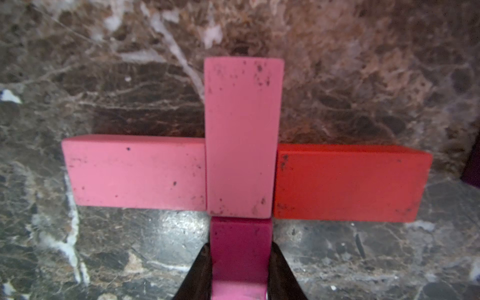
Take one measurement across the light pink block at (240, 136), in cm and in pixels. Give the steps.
Physical size ≈ 2.9 cm
Edge pixels: (205, 135), (278, 138)
Size in the image = √((278 - 205)² + (138 - 135)²) = 73 px
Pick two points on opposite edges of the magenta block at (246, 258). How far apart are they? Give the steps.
Physical size ≈ 2.8 cm
Edge pixels: (211, 258), (269, 259)
Size in the image = √((269 - 211)² + (259 - 258)²) = 58 px
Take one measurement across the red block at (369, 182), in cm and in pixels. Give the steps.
Physical size ≈ 6.1 cm
Edge pixels: (275, 180), (425, 184)
Size in the image = √((425 - 275)² + (184 - 180)²) = 150 px
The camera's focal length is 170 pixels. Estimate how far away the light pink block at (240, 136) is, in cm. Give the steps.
Distance from the camera = focal length × physical size / size in the image = 170 × 2.9 / 73 = 6.8 cm
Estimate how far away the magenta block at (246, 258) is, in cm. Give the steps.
Distance from the camera = focal length × physical size / size in the image = 170 × 2.8 / 58 = 8.2 cm
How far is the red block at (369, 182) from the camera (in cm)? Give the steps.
Distance from the camera = focal length × physical size / size in the image = 170 × 6.1 / 150 = 6.9 cm
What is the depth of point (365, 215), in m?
0.073
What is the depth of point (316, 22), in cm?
6.9
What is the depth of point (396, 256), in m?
0.095
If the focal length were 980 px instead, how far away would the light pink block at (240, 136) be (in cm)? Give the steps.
Distance from the camera = focal length × physical size / size in the image = 980 × 2.9 / 73 = 38.9 cm
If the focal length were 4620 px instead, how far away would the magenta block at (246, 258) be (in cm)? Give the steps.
Distance from the camera = focal length × physical size / size in the image = 4620 × 2.8 / 58 = 223.0 cm
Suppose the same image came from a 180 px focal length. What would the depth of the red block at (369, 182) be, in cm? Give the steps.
Distance from the camera = focal length × physical size / size in the image = 180 × 6.1 / 150 = 7.3 cm
